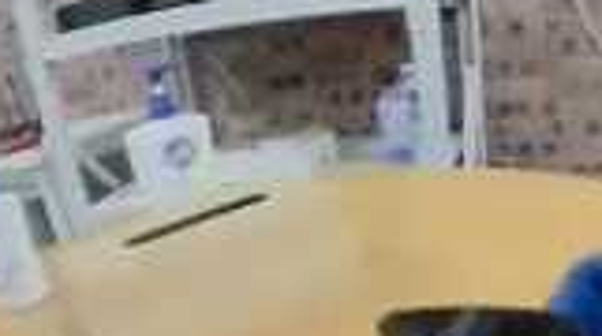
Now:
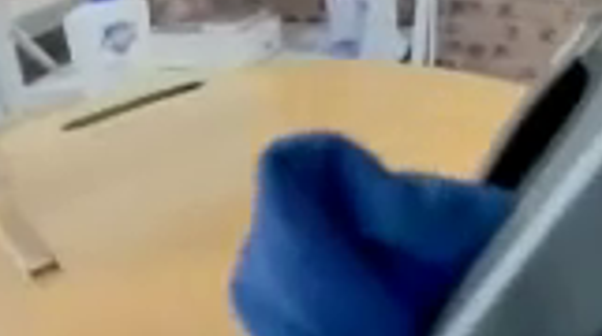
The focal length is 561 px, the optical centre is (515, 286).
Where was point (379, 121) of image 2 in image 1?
[452, 226]
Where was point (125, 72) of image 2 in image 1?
[187, 188]
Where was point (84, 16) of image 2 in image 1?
[144, 134]
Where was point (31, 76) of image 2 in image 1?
[96, 195]
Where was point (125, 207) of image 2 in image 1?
[190, 322]
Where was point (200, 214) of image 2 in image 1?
[267, 328]
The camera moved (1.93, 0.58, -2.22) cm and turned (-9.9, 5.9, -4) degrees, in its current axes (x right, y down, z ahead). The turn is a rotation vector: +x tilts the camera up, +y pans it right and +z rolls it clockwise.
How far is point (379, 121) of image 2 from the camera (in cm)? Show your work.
In image 1: (452, 226)
Lens distortion: too large to triangulate
Depth by eye ≈ 60.3 cm
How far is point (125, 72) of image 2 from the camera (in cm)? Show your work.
In image 1: (187, 188)
Lens distortion: too large to triangulate
Depth by eye ≈ 51.0 cm
